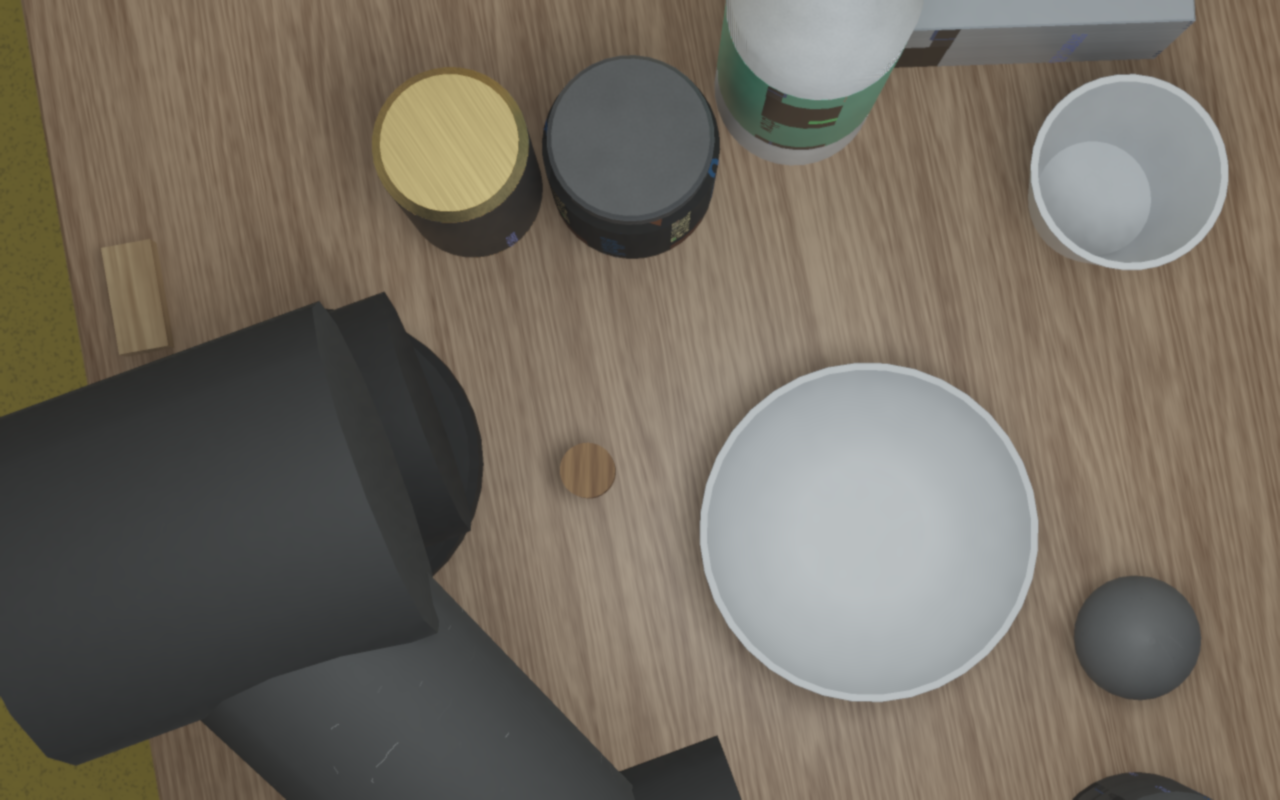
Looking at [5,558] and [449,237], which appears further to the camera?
[449,237]

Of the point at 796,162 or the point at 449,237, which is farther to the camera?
the point at 796,162

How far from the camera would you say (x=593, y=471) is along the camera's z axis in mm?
929

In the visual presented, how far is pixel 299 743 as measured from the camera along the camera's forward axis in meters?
0.613

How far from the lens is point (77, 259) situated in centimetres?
96.8

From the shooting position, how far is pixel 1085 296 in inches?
37.95

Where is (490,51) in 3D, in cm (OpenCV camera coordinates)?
(-7.2, -16.7, 97.3)

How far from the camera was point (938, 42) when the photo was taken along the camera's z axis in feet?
3.022

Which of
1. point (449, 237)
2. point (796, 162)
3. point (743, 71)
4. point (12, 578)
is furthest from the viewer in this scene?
point (796, 162)

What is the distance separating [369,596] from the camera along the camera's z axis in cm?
58.3

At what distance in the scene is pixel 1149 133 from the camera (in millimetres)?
935

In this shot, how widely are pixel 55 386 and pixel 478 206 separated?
2.994 ft

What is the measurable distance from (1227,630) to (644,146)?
14.27 inches

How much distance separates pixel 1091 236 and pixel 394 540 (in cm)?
47.9

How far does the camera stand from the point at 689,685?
3.129ft

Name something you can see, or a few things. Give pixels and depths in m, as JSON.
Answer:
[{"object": "bowl", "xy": [869, 532], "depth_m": 0.954}, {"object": "cup", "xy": [1127, 174], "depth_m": 0.963}]

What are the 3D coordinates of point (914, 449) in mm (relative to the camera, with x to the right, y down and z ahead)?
(129, 23, 952)

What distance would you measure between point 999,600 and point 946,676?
0.146 feet
